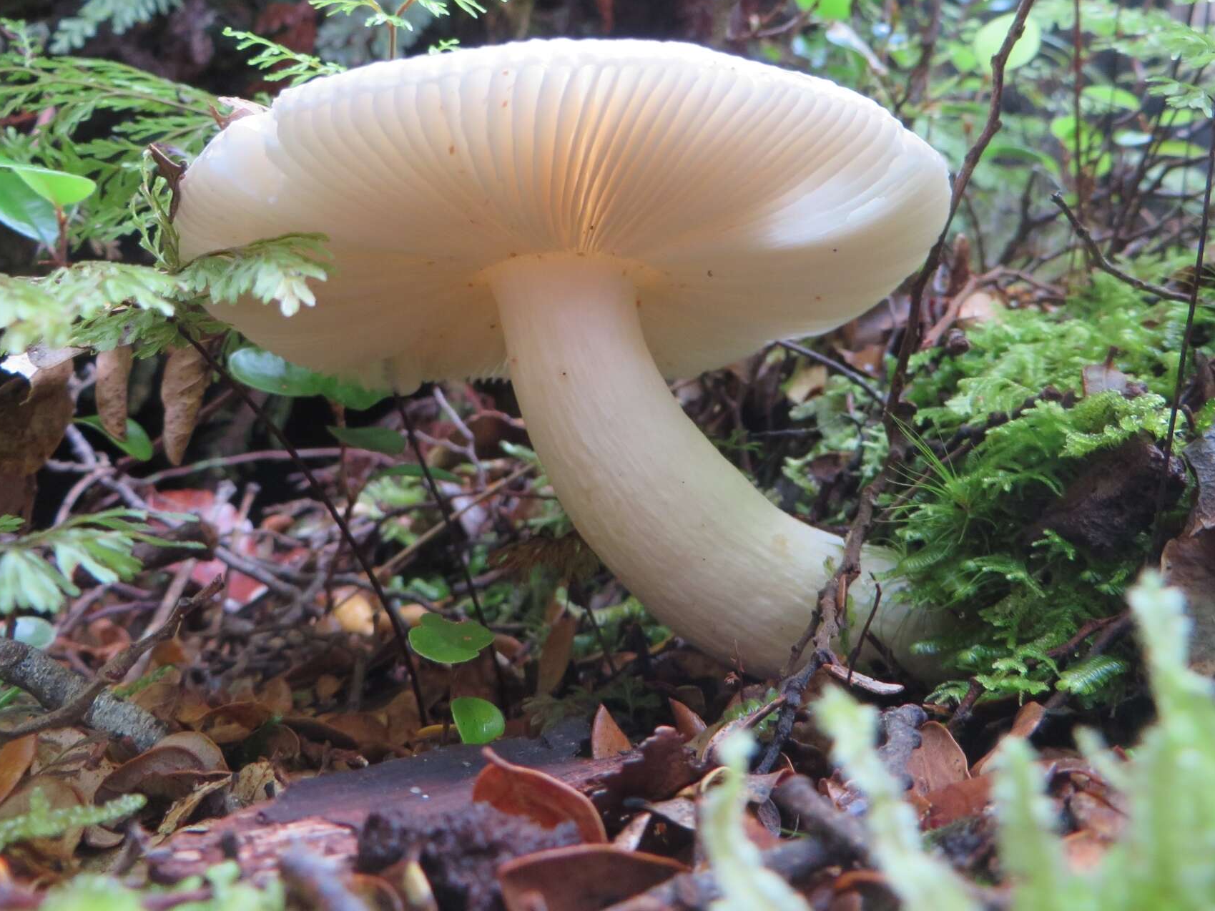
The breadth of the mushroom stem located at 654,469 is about 0.019 m.
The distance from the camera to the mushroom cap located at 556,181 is 0.129 m.
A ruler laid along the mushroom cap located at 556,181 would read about 0.084 m.
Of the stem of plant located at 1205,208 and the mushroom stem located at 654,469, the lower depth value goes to the stem of plant.
